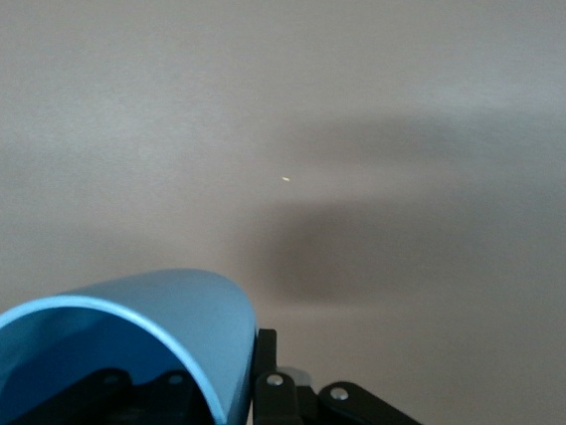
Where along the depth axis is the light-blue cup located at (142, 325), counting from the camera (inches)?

3.8

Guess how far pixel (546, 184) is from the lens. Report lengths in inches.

11.1

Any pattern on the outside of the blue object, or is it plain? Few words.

Plain, no visible pattern

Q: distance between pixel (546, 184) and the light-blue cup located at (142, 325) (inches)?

11.6

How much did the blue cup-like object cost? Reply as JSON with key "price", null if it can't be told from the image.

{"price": null}

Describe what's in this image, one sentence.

A light-blue, cup-like object sits at the lower left by black gripper parts with screws, against a plain greyish surface with soft shadows and a tiny pale speck.

